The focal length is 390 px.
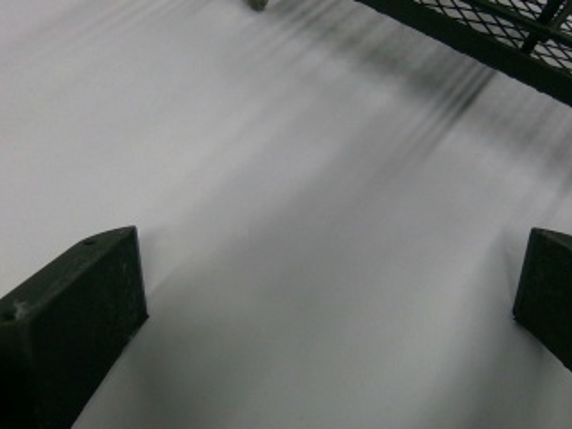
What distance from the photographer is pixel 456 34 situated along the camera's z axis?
139 mm

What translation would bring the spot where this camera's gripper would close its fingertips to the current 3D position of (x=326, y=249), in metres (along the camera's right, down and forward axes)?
(0.001, 0.004, 0.014)

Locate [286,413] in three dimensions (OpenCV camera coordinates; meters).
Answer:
(0.000, 0.055, 0.106)

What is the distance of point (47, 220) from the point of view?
13.2 centimetres

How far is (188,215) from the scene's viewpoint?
0.133 metres

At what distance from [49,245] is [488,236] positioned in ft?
0.480

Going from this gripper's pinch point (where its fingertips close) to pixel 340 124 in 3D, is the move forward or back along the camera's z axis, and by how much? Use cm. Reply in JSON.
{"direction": "forward", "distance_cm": 3.7}

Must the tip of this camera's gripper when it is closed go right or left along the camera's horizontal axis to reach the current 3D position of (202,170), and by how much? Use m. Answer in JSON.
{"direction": "left", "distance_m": 0.042}

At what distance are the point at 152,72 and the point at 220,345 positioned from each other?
11.5cm

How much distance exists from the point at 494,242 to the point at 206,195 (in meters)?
0.100

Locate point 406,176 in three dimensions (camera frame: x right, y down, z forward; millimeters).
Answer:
(44, -14, 140)

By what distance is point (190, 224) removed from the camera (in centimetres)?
13.2

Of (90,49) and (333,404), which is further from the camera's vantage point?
(90,49)

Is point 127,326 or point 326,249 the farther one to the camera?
point 326,249

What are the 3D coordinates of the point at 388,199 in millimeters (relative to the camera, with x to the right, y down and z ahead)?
(36, -5, 136)

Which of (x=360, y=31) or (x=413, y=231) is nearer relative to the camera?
(x=413, y=231)

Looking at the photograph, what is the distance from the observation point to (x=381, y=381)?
0.358 ft

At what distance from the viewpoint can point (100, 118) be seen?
151mm

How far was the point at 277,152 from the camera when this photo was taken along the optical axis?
14.4 centimetres

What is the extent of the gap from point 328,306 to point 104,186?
88 mm

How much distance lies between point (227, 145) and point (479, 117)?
100 mm

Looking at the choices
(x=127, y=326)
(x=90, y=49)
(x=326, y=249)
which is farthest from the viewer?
(x=90, y=49)

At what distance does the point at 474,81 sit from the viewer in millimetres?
161

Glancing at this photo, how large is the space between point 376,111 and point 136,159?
9.3 cm

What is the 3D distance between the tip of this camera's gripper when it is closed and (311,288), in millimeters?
18

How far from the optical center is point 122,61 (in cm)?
16.6

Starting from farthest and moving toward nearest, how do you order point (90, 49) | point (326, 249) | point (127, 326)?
point (90, 49) → point (326, 249) → point (127, 326)
